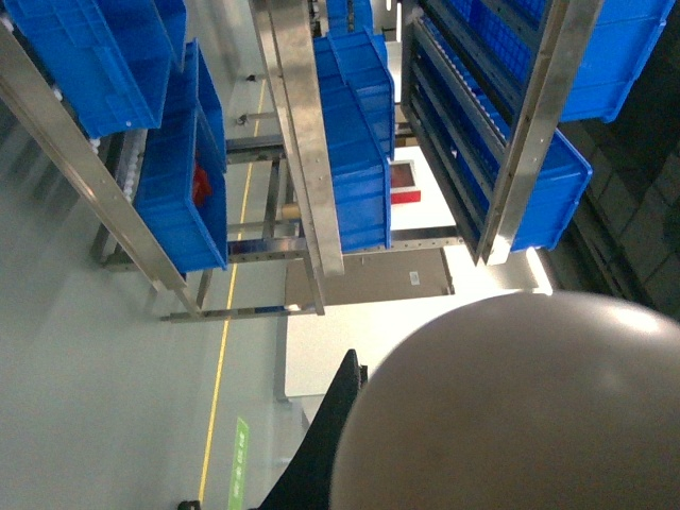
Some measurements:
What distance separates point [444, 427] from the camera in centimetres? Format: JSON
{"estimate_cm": 6.7}
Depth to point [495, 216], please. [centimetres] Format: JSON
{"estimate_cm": 133.9}
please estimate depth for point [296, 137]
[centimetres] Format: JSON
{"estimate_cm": 99.9}
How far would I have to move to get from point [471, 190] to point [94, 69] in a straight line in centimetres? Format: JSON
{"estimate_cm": 121.8}
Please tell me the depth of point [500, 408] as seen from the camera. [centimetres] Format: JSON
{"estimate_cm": 6.6}
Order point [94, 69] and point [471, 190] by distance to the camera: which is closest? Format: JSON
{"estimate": "point [94, 69]"}
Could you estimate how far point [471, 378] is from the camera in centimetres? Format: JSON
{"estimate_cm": 7.1}
